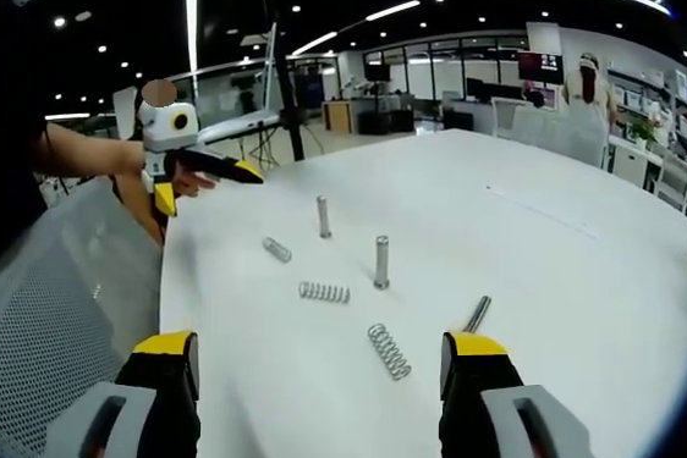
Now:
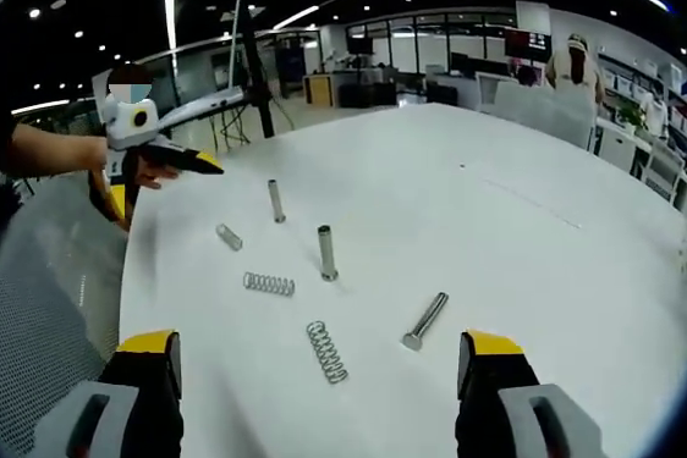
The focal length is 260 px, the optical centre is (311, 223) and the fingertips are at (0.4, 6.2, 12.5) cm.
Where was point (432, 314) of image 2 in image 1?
[479, 315]
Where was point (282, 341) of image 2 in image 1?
[339, 345]
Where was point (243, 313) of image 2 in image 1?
[298, 320]
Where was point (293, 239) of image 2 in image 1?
[341, 253]
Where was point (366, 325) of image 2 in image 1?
[420, 326]
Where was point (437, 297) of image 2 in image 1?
[481, 300]
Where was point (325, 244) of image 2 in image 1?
[382, 254]
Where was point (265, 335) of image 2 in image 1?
[325, 339]
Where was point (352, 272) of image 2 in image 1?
[402, 281]
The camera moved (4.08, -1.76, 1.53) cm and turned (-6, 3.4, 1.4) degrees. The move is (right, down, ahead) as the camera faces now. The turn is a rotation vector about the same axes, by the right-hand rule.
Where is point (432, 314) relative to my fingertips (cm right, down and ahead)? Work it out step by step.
Same point in image 1: (479, 315)
Lens distortion: too large to triangulate
Estimated depth ~ 18.8 cm
Right of the camera ~ 10.0 cm
Down from the camera ~ 7.4 cm
From the fingertips = (right, down, depth) - fingertips = (10.0, 7.4, 18.8) - (0.4, 6.2, 12.5) = (9.6, 1.2, 6.3) cm
If I closed now, would that point be between the fingertips? no
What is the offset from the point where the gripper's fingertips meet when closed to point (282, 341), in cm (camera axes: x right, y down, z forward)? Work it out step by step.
Same point in image 1: (339, 345)
Lens distortion: too large to triangulate
Estimated depth ~ 19.9 cm
Right of the camera ~ -2.4 cm
Down from the camera ~ 9.8 cm
From the fingertips = (right, down, depth) - fingertips = (-2.4, 9.8, 19.9) - (0.4, 6.2, 12.5) = (-2.8, 3.6, 7.4) cm
If I closed now, would that point be between the fingertips? no
